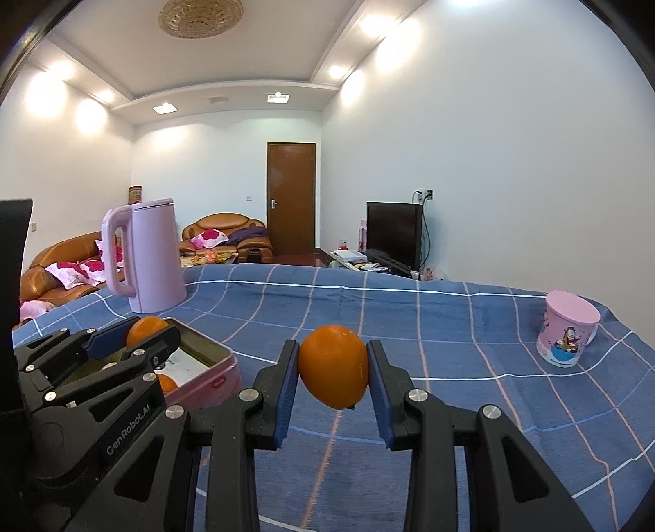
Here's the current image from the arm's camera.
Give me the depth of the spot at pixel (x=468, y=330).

34 cm

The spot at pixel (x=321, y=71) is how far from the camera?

248 cm

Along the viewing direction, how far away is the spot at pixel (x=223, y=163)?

368 cm

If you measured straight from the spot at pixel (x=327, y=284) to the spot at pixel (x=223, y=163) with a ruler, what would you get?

424 cm

